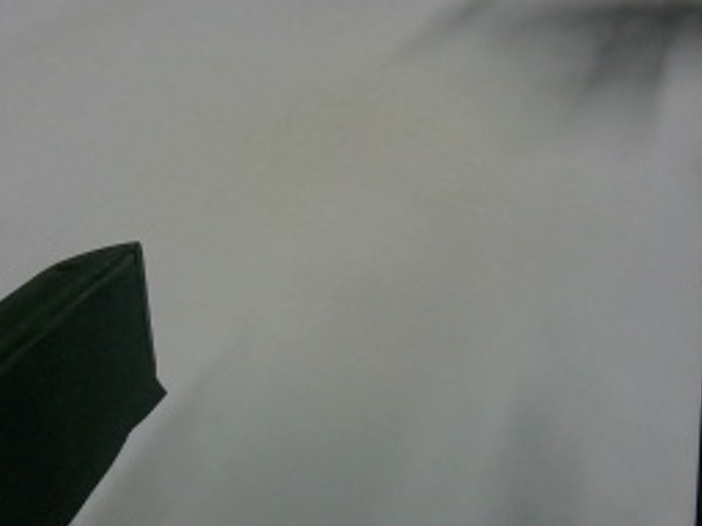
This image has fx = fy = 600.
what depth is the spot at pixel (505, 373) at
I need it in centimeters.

Around 18.8 cm

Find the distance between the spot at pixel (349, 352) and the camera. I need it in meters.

Around 0.196 m

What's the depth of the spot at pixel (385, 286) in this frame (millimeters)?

Around 215 mm

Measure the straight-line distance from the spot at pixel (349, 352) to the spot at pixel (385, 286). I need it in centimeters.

Around 3.1 cm

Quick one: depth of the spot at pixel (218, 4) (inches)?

Around 15.1 in

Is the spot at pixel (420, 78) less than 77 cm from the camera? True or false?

True

